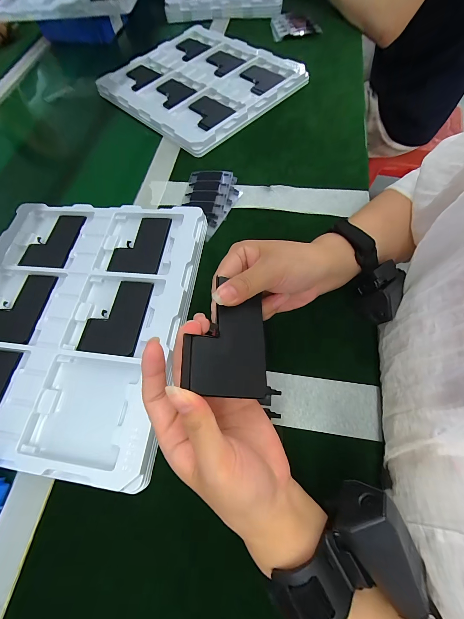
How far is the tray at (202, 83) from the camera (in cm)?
51.3
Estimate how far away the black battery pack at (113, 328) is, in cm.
30.8
